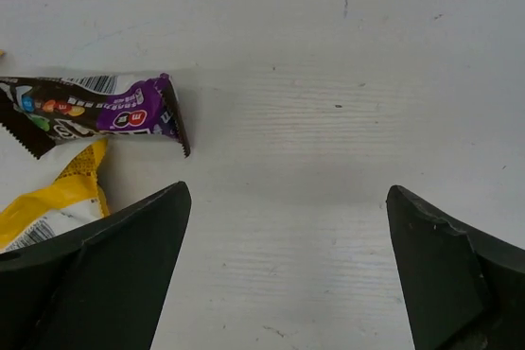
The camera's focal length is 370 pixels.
To line up with the purple packet at x=95, y=105, the gripper must shift left.
The forward offset of the yellow packet at x=52, y=204 from the gripper's fingertips along the gripper's axis is 36 millimetres.
The lateral correction needed for the yellow packet at x=52, y=204 is to the left.
Along the gripper's pointing direction, the purple packet at x=95, y=105 lies ahead of the fingertips by 82 millimetres.
